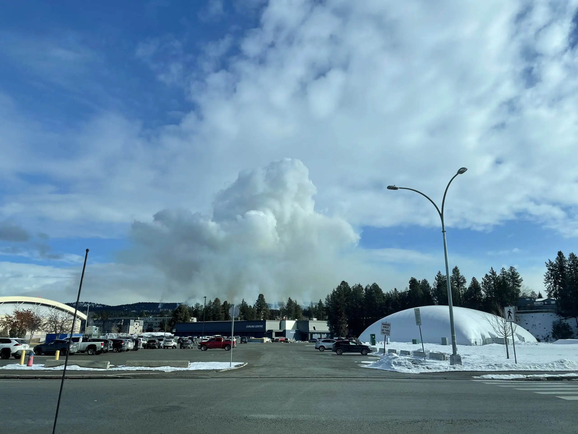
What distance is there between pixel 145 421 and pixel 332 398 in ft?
18.3

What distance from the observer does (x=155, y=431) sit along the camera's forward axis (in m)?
7.84

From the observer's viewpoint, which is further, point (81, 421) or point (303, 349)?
point (303, 349)

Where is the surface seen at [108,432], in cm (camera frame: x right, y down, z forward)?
(-363, 433, 780)

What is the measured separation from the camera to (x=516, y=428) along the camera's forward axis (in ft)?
26.5

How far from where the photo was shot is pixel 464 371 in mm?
20141

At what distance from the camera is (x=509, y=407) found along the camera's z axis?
33.9 feet

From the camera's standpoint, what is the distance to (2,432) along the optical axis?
7.84m

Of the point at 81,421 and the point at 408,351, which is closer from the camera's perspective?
the point at 81,421

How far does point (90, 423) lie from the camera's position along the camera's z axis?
862cm

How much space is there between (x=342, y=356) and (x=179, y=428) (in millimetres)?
32916

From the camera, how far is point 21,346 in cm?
3172

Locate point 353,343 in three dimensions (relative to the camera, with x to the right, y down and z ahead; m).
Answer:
(7.16, 14.06, 43.31)

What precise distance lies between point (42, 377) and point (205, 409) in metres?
11.8

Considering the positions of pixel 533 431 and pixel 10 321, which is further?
pixel 10 321

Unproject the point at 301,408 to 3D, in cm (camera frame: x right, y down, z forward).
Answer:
(32, 501, 1019)

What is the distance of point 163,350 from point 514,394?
44.4 m

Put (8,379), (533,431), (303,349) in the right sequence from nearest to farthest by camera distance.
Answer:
1. (533,431)
2. (8,379)
3. (303,349)

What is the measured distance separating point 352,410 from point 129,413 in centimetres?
556

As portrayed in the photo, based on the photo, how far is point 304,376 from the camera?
61.1 feet

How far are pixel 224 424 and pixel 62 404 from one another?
208 inches

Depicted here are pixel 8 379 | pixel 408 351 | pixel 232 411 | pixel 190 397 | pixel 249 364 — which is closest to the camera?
pixel 232 411

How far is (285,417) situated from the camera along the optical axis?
911cm
